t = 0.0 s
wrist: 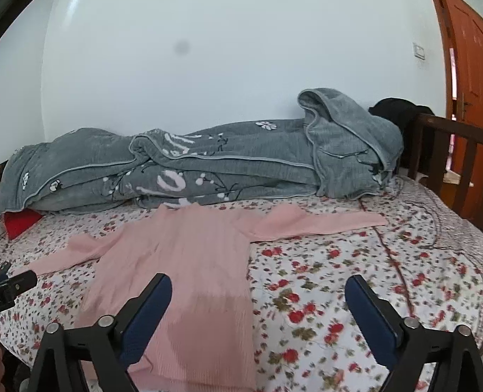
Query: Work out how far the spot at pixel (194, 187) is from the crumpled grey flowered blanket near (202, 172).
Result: approx. 2.0 inches
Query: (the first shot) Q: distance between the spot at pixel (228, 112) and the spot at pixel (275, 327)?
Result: approx. 34.0 inches
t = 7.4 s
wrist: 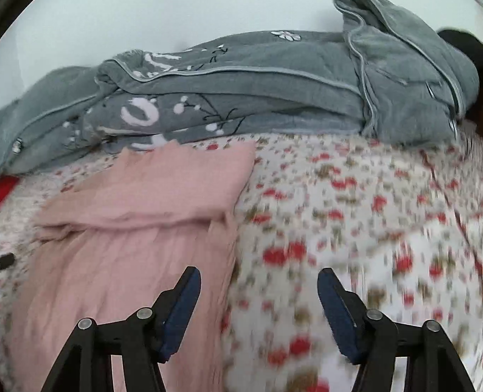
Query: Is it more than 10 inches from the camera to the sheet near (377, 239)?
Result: no
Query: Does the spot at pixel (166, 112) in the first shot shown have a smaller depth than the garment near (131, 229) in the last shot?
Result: no
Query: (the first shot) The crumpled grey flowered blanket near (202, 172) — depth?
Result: approx. 26.3 inches
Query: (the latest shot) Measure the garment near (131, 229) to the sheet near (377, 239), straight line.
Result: approx. 11.3 inches
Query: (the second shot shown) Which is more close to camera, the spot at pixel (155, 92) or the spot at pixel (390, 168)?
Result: the spot at pixel (390, 168)
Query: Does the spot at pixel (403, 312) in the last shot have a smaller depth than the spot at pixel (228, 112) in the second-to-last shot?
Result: yes
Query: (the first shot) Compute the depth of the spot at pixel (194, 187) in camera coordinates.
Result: approx. 26.3 inches
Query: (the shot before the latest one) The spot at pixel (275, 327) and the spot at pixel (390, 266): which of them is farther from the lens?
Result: the spot at pixel (390, 266)
